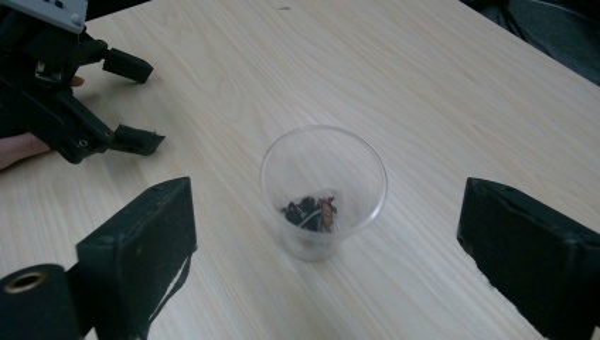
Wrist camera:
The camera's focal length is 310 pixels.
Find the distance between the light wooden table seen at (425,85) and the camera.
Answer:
0.340m.
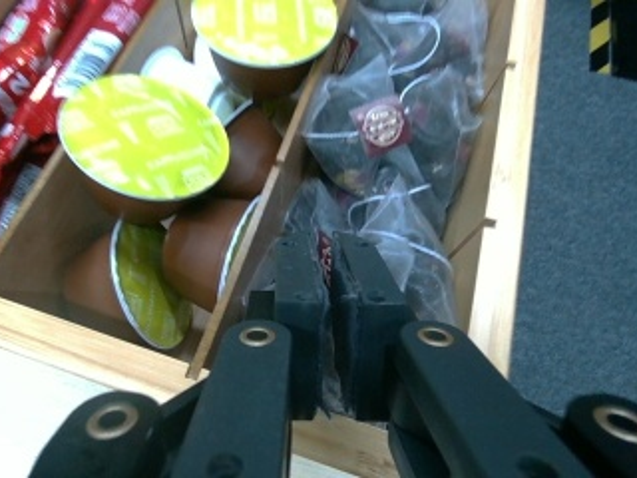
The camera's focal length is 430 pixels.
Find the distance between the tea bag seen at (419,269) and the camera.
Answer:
0.136m.
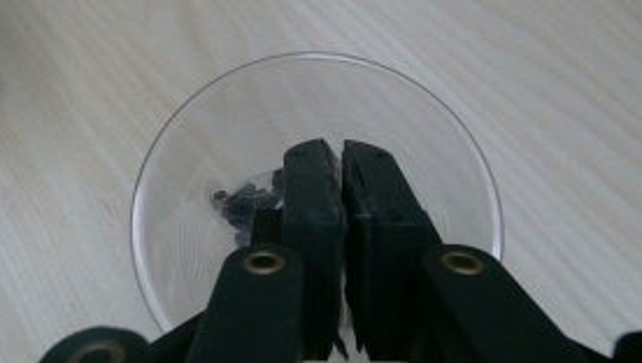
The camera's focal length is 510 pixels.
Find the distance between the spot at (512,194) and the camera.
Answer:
0.201m.
